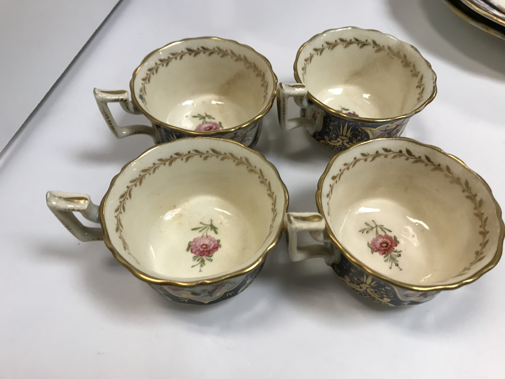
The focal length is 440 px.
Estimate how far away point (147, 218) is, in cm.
22.4
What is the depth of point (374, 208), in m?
0.24
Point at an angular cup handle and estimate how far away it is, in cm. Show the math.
Pixel: (127, 107)
Opposite edges: (94, 88), (155, 143)
Apparent span = √((155 - 94)² + (143 - 88)²) = 82 px
Actual span ≈ 4.4 cm
Distance = focal length · actual span / apparent span = 440 · 4.4 / 82 = 23.6 cm
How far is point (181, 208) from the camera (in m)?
0.24
